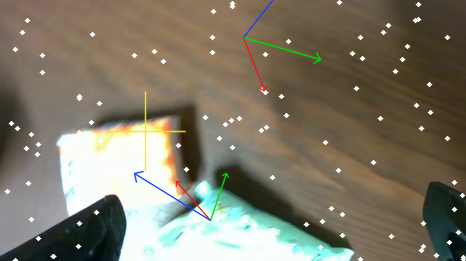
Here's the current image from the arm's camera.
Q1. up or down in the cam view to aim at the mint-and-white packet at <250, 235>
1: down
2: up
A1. 1

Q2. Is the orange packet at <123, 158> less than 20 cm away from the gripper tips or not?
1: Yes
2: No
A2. 1

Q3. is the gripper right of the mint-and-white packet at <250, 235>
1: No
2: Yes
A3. 2

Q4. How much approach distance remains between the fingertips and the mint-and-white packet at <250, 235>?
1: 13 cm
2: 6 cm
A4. 2

